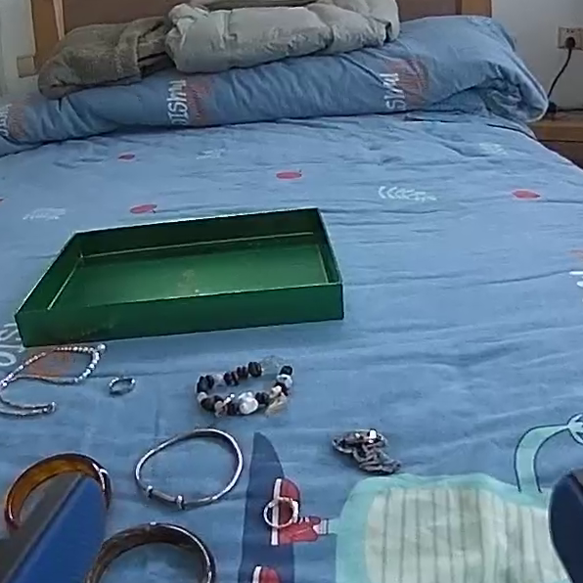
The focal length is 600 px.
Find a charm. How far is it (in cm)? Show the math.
Pixel: (367, 450)
Opposite edges: (345, 432), (396, 472)
Apparent span = sqrt((396 - 345)**2 + (472 - 432)**2) = 65 px
True span ~ 4.2 cm
Depth = focal length * true span / apparent span = 600 * 4.2 / 65 = 38.8 cm
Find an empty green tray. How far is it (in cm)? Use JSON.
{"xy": [181, 323], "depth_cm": 51.5}
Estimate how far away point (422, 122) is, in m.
1.384
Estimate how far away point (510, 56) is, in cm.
148.9
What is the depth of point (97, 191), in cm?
99.7
